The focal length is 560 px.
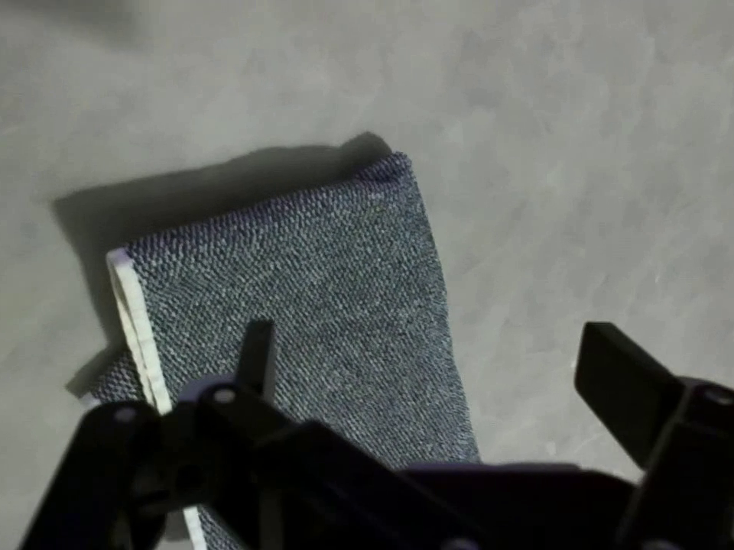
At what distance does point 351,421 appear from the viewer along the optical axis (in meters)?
0.363

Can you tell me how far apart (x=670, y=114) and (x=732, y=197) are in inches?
6.12

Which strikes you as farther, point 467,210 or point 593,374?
point 467,210

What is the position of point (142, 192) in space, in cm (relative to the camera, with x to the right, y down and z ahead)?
(-11.8, -4.4, 28.6)

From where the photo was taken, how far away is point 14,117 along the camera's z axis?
0.247m

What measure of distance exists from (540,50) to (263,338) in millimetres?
343

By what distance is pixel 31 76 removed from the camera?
246 millimetres

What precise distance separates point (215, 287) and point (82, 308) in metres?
0.072

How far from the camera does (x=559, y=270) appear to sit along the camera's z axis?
0.484 metres

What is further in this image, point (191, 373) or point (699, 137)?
point (699, 137)

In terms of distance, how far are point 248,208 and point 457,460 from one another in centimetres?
24.4

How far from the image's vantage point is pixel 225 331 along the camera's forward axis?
0.299 metres

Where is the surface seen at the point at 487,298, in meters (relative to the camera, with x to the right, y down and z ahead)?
(0.094, 0.018, 0.448)

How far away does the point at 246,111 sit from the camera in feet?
0.995

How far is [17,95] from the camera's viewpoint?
0.803ft

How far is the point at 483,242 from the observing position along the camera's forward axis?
42.8 centimetres

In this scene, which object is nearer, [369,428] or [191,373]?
[191,373]

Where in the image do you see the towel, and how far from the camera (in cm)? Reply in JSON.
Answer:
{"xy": [310, 283], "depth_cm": 32.0}
